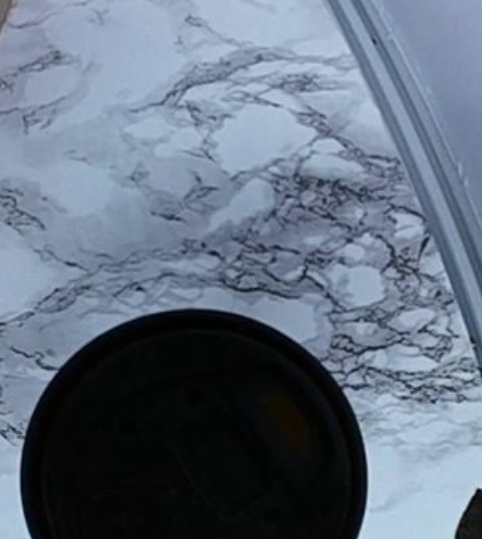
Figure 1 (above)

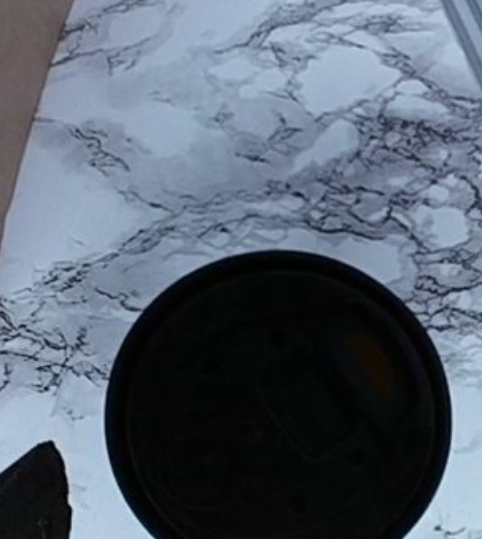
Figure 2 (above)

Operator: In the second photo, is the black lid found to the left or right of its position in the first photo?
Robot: right
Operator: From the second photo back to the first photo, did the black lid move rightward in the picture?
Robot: no
